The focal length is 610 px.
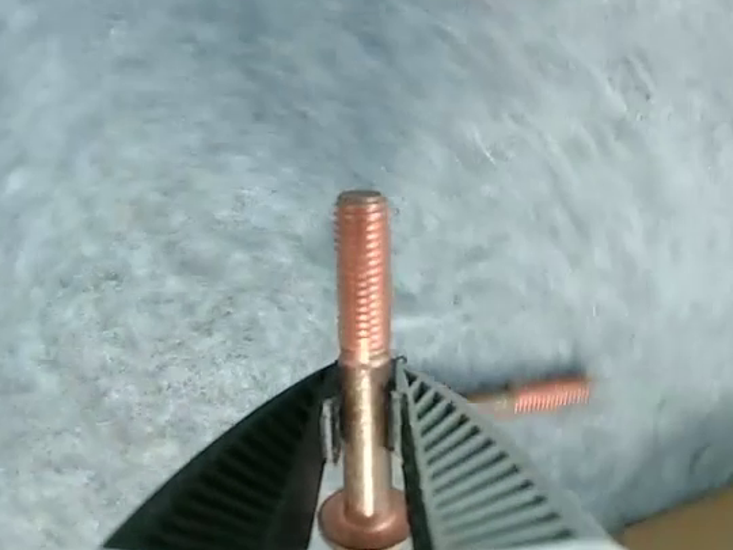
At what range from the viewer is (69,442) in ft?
0.53

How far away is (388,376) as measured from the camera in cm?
12.2

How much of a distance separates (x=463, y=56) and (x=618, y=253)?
0.08m

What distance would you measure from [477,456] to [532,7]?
0.12m

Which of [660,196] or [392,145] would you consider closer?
[392,145]

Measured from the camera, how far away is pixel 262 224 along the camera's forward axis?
158 millimetres

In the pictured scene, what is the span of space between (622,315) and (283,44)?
0.13m

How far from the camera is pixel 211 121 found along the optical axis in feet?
0.49

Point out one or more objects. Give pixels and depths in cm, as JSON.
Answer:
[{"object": "box", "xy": [730, 541], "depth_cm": 19.8}, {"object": "copper bolt", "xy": [361, 310], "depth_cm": 11.8}]

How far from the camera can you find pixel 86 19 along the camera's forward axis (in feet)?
0.45

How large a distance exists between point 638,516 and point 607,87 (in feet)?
0.48

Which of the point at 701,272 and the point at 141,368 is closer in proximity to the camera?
the point at 141,368

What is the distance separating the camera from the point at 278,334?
16.7 centimetres

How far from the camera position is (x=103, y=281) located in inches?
5.99

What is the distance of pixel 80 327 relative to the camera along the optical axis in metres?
0.15

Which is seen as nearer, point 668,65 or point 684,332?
point 668,65

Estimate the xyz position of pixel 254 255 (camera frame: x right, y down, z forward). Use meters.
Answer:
(-0.029, -0.005, 0.160)

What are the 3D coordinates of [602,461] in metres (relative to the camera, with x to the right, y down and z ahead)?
(0.079, 0.063, 0.205)
